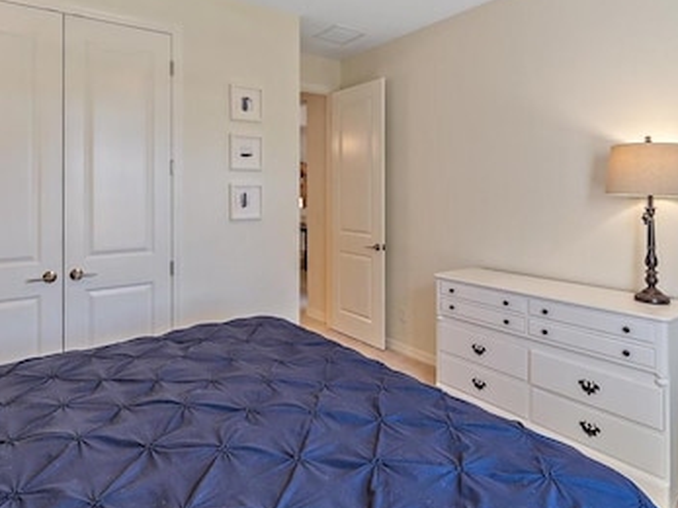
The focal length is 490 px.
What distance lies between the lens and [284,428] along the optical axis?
4.31ft

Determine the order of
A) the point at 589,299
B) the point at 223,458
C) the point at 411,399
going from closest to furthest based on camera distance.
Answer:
the point at 223,458 < the point at 411,399 < the point at 589,299

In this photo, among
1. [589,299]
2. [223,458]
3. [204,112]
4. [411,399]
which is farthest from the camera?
[204,112]

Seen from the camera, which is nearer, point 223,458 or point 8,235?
point 223,458

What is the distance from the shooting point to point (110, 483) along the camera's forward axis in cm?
110

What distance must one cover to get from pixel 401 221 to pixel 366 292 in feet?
2.31

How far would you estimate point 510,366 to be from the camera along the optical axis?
2.82m

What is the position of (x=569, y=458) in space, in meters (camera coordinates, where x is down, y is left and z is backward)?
(0.48, -0.55, -1.22)

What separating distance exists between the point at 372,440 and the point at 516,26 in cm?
286

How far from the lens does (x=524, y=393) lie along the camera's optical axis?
9.08 ft

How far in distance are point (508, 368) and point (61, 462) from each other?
2307 millimetres

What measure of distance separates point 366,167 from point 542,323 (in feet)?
6.76

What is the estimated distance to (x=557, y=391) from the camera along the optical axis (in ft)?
8.56

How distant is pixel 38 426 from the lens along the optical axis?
4.39 ft

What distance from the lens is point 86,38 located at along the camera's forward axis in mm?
2665

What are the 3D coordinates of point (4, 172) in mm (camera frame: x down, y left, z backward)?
(-432, 1732, -2503)

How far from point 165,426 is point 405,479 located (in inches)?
25.5

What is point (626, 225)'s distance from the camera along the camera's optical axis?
105 inches

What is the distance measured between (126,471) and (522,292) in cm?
217

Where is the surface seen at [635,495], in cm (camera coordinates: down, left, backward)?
(52, -65, -114)

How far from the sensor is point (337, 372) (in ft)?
5.64

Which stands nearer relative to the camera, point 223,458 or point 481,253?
point 223,458

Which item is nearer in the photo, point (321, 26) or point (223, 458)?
point (223, 458)
